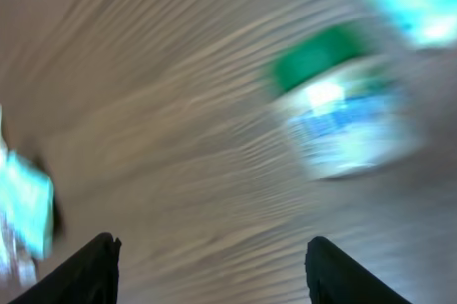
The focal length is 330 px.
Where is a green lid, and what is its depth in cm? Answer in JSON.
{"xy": [336, 45], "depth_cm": 23.7}
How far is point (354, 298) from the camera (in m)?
0.066
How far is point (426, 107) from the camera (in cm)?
21.7
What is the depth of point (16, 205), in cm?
39.7
